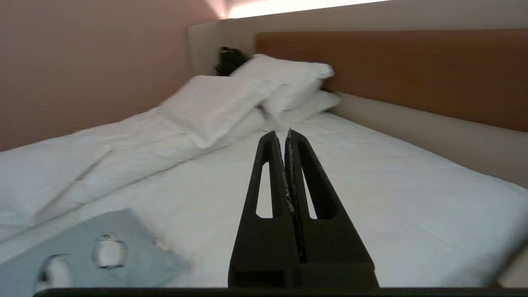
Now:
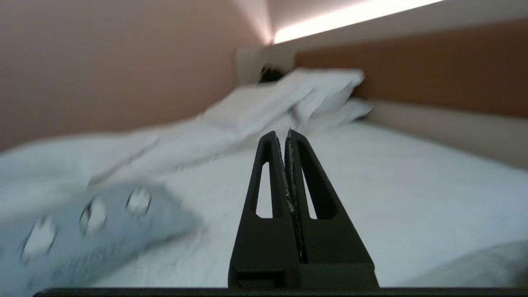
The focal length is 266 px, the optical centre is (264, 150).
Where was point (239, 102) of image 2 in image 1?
[202, 96]
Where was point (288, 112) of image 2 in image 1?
[256, 107]
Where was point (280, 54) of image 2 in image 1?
[238, 32]
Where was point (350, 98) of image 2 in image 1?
[317, 91]
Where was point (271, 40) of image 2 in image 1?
[227, 14]
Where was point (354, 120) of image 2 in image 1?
[321, 112]
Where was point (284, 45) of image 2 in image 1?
[242, 22]
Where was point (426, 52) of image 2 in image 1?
[397, 50]
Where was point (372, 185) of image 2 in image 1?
[355, 198]
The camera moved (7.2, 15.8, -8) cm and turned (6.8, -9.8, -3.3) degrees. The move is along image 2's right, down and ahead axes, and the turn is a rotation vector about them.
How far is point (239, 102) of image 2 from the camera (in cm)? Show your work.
In image 1: (202, 96)
Lens distortion: small
With the camera's turn undone = (202, 96) rotated by (-6.8, 9.8, 3.3) degrees = (251, 127)
Shift in y = 127 - 102 = 25 px
Pixels from centre = 127 - 150 = -23 px
Depth = (focal length · move down - pixels from centre · move ahead) / shift = (266 · 15.8 - (-23) · (-8)) / 25 = (4202.8 - 184) / 25 = 4018.8 / 25 = 160.8 cm
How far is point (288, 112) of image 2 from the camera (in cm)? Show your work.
In image 1: (256, 107)
Lens distortion: small
With the camera's turn undone = (256, 107) rotated by (-6.8, 9.8, 3.3) degrees = (303, 140)
Shift in y = 140 - 112 = 28 px
Pixels from centre = 140 - 150 = -10 px
Depth = (focal length · move down - pixels from centre · move ahead) / shift = (266 · 15.8 - (-10) · (-8)) / 28 = (4202.8 - 80) / 28 = 4122.8 / 28 = 147.2 cm
